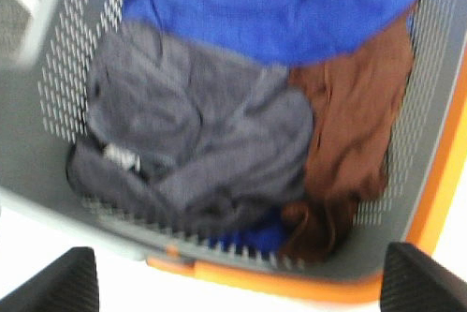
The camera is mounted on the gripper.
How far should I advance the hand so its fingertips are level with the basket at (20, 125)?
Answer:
about 18.2 centimetres
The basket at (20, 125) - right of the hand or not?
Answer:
no
